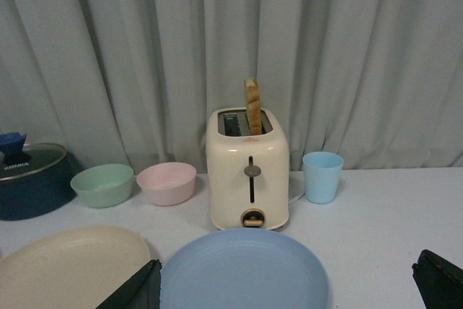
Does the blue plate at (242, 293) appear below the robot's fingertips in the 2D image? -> Yes.
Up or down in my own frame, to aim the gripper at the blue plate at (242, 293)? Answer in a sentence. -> In the tool frame, pointing straight at the blue plate at (242, 293) requires the gripper to move down.
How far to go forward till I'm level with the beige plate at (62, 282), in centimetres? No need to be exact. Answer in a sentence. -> Measured along the approach axis, the fingertips are short of the beige plate at (62, 282) by 24 centimetres.
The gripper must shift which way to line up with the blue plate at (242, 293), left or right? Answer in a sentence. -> The blue plate at (242, 293) lies to the gripper's left.
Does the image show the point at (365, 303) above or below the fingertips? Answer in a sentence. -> The point at (365, 303) appears below the fingertips in the image.
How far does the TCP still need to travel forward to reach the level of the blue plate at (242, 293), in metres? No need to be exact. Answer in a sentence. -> The along-axis distance from the fingertips to the blue plate at (242, 293) works out to 0.22 metres.
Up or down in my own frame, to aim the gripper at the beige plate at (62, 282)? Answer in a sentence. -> In the tool frame, the vertical direction toward the beige plate at (62, 282) is down.
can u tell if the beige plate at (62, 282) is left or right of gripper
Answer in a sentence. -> With the gripper as reference, the beige plate at (62, 282) sits to the left.
